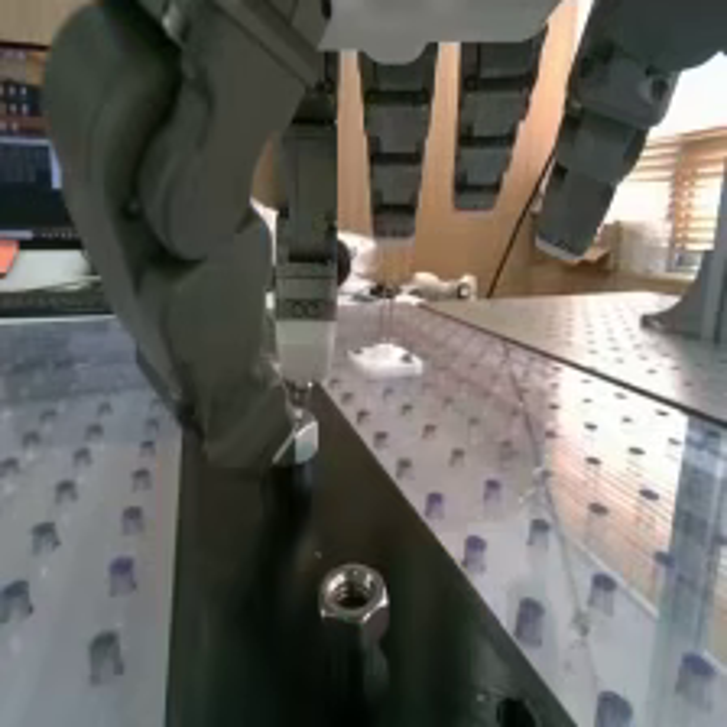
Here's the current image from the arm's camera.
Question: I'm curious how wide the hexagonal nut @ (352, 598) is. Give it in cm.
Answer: 1.3cm

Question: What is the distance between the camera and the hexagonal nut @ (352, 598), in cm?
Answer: 8.8cm

